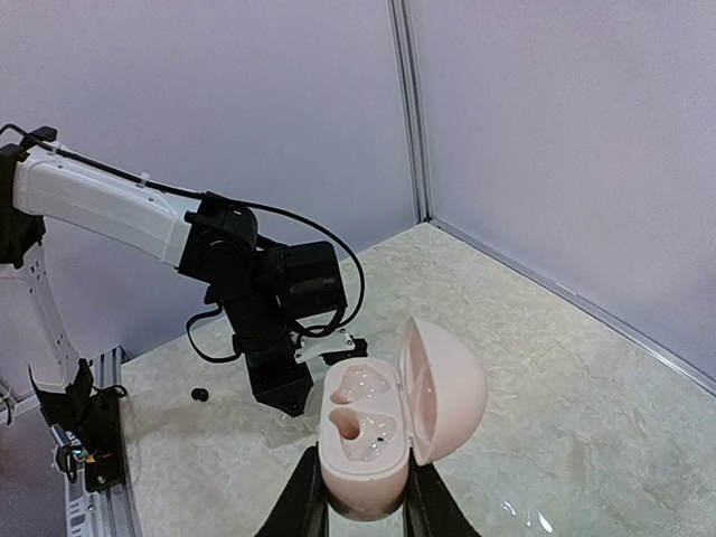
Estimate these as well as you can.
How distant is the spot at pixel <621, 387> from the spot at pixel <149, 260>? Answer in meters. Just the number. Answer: 0.779
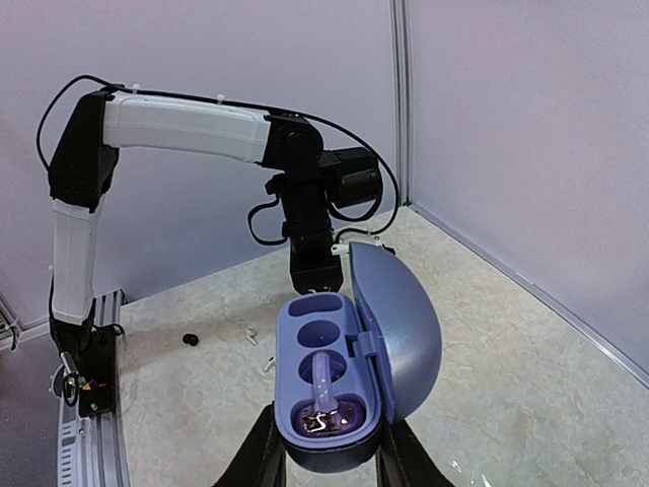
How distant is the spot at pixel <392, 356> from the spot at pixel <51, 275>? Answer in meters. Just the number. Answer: 0.780
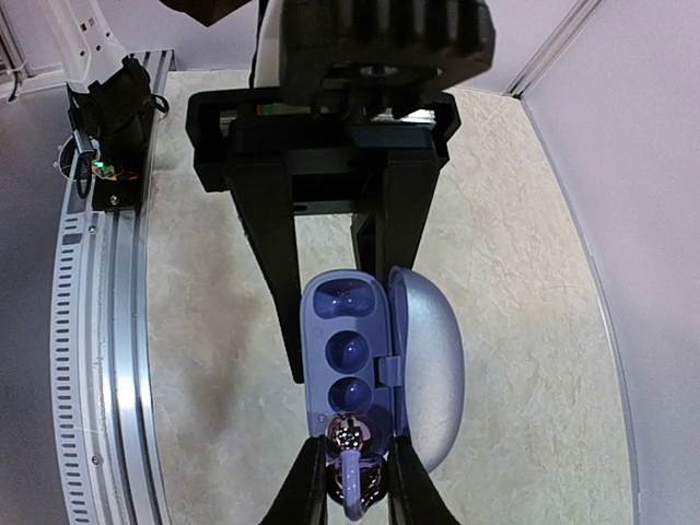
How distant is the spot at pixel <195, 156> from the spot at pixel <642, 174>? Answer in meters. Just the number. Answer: 0.675
